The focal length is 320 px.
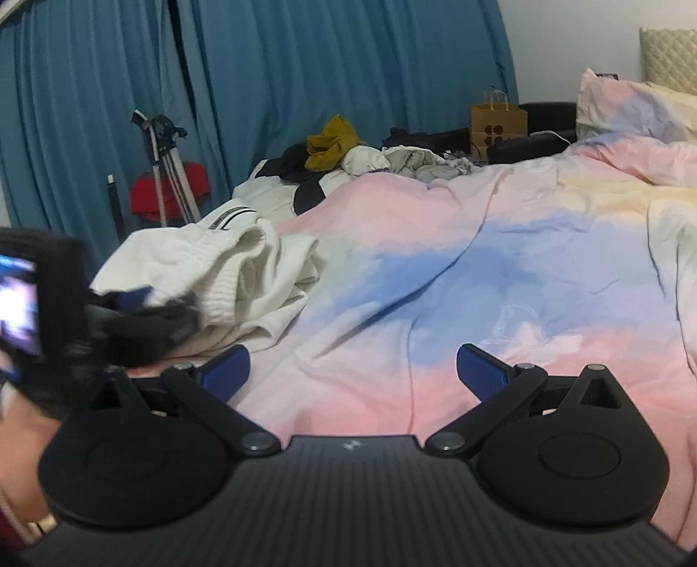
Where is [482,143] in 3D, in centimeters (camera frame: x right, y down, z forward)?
(65.4, -68.6, 148.6)

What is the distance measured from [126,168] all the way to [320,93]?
41.52 inches

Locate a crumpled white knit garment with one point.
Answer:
(226, 271)

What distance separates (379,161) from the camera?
42.78 inches

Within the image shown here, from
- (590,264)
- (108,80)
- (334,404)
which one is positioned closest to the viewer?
(334,404)

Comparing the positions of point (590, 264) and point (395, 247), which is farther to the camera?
point (395, 247)

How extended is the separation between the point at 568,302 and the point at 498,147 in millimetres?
891

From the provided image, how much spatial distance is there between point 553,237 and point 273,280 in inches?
14.11

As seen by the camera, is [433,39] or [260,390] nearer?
[260,390]

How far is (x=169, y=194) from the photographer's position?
124.3 centimetres

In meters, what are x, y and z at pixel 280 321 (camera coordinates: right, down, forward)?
(-0.075, 0.044, 0.319)

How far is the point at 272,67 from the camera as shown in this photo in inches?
50.35

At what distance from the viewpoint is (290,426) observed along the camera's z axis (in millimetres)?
195

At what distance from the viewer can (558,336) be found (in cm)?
23.7

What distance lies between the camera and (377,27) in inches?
51.90

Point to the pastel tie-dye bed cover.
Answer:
(478, 271)

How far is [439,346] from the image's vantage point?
25.6cm

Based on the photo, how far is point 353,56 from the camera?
4.466ft

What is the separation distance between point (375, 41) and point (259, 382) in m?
1.711

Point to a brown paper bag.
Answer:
[497, 124]
